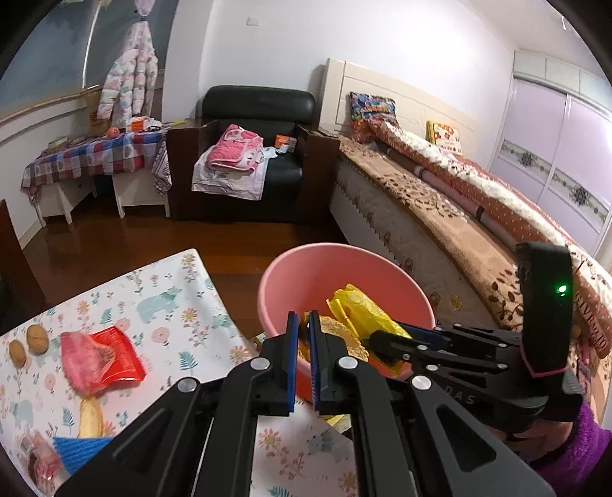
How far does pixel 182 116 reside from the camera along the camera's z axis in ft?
4.346

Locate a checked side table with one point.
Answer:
(96, 156)

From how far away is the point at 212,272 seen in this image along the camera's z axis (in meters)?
0.984

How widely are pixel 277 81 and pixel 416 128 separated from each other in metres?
1.206

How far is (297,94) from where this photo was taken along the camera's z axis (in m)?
1.385

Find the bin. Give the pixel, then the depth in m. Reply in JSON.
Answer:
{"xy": [291, 275], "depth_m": 0.332}

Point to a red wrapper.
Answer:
(103, 356)

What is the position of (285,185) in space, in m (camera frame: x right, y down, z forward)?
(-0.096, -0.383, 1.172)

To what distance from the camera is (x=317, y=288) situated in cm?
38.5

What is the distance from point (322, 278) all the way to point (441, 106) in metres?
2.193

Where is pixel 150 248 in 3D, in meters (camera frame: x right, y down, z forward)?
(-0.782, -0.056, 1.022)

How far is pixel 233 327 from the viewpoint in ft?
0.802

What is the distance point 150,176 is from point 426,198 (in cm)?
134.7

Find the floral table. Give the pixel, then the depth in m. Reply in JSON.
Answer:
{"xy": [172, 306], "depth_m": 0.254}

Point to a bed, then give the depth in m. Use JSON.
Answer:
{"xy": [459, 213], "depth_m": 0.653}

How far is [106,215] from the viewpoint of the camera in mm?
1165

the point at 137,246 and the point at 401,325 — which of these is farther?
the point at 137,246

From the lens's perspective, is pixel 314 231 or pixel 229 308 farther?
pixel 314 231

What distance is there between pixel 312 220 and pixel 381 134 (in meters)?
0.677

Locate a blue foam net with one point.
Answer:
(82, 447)

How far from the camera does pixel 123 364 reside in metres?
0.164

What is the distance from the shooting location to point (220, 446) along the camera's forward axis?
0.042m

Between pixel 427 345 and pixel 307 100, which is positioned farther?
pixel 307 100
